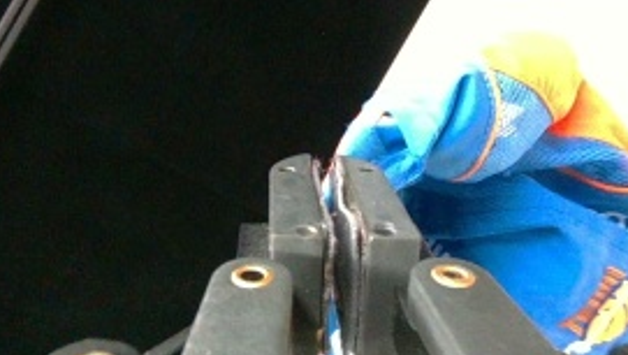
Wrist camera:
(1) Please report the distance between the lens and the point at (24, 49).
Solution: 98.4cm
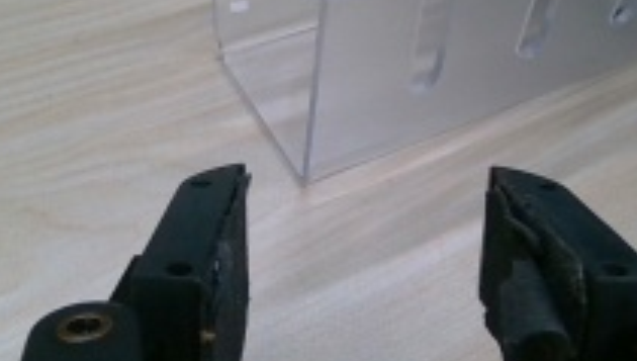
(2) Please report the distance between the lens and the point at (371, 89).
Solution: 17.5cm
